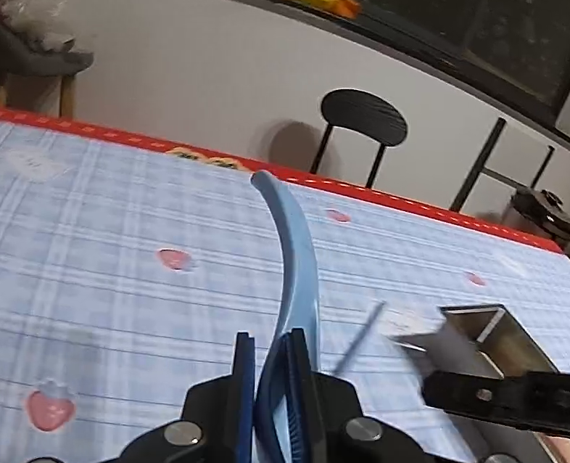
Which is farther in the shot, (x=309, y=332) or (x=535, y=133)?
(x=535, y=133)

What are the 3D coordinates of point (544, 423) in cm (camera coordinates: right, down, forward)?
(9.5, 6.9, 13.2)

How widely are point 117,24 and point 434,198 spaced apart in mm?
1218

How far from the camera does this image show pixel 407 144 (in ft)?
4.713

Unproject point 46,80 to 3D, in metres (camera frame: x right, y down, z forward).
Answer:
(-0.575, -0.371, 0.934)

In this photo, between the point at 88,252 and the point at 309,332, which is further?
the point at 88,252

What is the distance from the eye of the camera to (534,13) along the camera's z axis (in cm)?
139.8

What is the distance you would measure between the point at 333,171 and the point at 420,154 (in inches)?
13.07

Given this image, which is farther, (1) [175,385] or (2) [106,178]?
(2) [106,178]

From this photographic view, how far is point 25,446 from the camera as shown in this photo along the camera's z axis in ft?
0.541

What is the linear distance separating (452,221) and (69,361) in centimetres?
56.3

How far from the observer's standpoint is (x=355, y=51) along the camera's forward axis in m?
1.221

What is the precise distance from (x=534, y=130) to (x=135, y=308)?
1.718 m

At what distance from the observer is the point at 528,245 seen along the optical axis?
0.695 meters

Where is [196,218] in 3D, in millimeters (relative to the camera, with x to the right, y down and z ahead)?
(-78, -12, 390)

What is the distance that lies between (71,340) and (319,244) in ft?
0.842

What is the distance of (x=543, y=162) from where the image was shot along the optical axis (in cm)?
162.4

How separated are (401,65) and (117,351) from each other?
4.176 feet

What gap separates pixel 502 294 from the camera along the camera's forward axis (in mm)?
493

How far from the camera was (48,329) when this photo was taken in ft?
0.749

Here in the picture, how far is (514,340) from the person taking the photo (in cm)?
35.3

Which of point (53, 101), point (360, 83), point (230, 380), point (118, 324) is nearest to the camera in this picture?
point (230, 380)

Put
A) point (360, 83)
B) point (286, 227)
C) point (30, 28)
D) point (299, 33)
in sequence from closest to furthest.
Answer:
point (286, 227) → point (30, 28) → point (299, 33) → point (360, 83)
